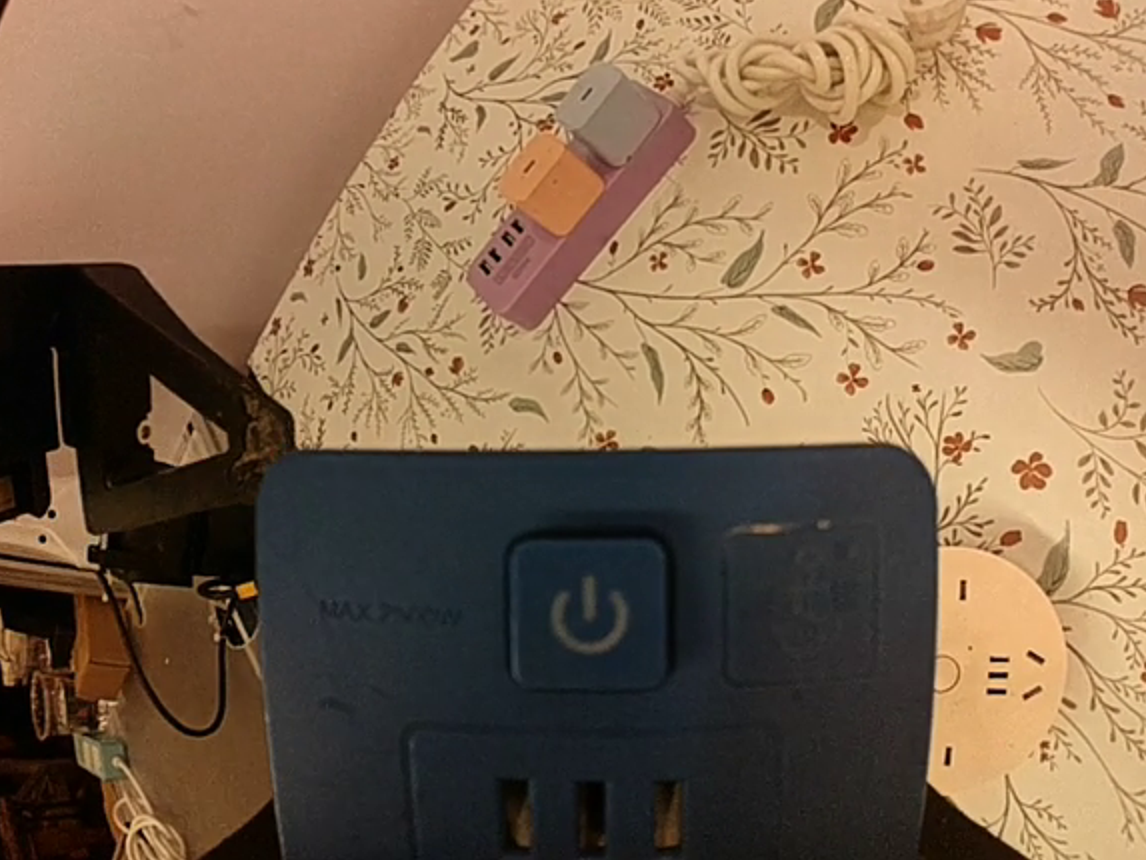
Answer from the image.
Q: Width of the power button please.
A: ~0.5 inches.
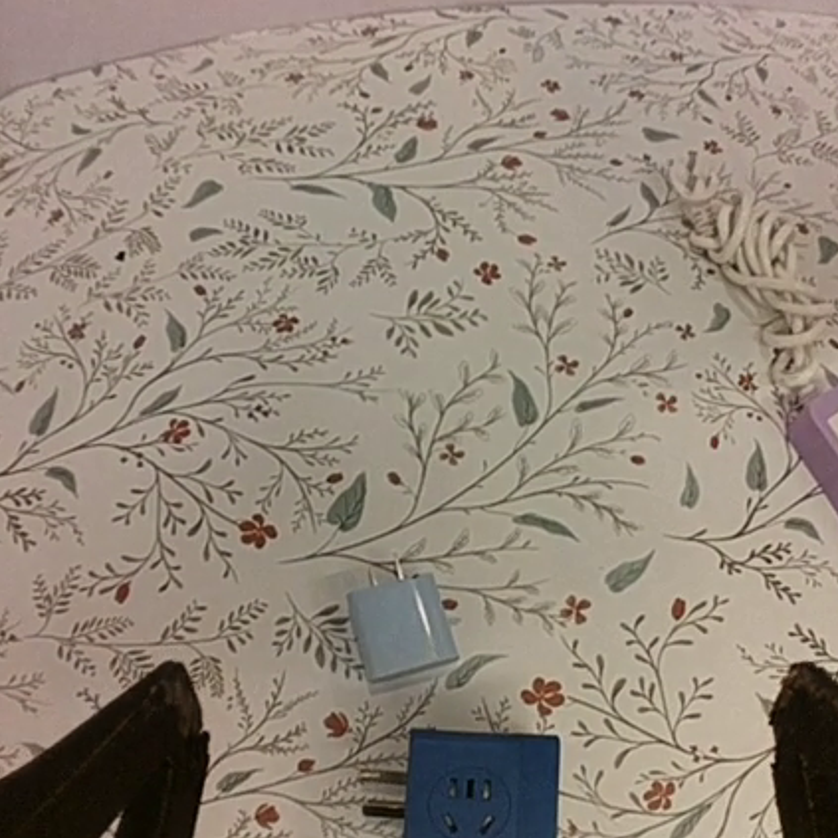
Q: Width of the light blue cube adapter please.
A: ~1.6 inches.
